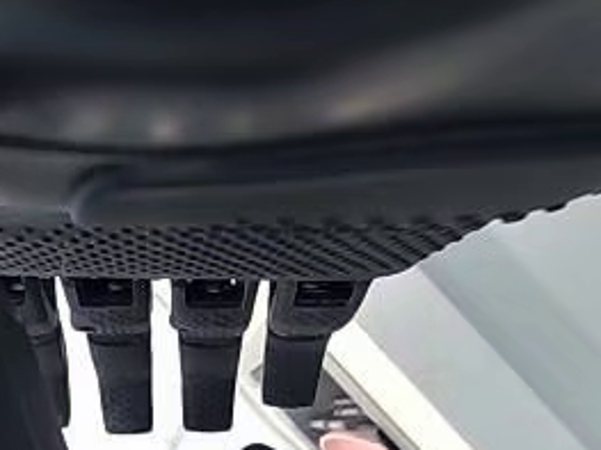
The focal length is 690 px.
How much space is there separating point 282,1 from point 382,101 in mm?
11

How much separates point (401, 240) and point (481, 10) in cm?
3.9

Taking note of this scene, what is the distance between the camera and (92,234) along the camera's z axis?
0.262 feet

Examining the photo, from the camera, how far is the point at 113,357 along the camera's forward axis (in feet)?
0.49

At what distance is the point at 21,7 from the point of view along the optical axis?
4.4 cm

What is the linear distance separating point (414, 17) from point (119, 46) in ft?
0.06

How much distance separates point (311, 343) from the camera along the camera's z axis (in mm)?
163

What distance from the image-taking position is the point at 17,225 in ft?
0.25

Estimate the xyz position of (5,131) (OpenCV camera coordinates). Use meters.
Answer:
(-0.021, -0.007, 0.050)

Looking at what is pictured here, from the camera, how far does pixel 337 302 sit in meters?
0.14

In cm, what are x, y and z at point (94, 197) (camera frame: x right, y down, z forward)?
(-1.7, -0.2, 5.7)

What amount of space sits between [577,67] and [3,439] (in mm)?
53

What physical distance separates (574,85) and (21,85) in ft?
0.13

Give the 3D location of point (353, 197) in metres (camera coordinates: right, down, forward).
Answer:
(0.004, -0.002, 0.065)

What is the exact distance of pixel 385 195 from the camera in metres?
0.07

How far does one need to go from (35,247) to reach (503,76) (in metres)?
0.06

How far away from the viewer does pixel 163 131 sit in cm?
5.3

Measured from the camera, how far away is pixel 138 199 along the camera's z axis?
0.06 metres
